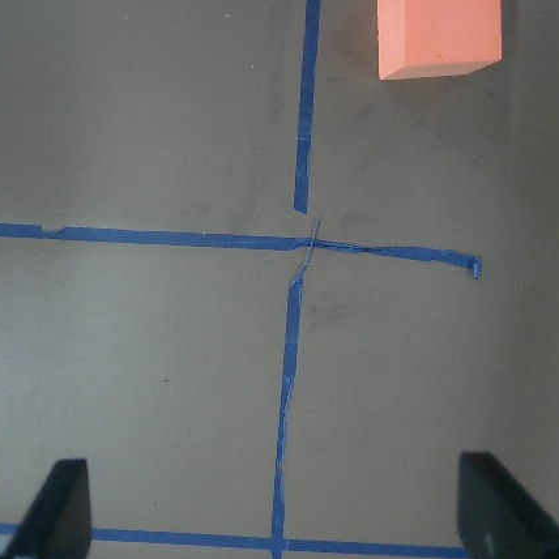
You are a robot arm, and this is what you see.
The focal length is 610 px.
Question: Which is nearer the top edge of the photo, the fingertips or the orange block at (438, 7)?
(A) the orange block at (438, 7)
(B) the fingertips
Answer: (A) the orange block at (438, 7)

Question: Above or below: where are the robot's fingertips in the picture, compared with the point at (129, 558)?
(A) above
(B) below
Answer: (A) above

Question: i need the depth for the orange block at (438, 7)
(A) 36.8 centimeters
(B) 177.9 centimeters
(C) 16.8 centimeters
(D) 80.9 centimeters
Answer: (A) 36.8 centimeters

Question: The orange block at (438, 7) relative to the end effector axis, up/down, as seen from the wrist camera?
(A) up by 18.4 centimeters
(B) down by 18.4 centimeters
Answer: (A) up by 18.4 centimeters

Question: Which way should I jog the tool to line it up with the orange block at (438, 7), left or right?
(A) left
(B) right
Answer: (B) right

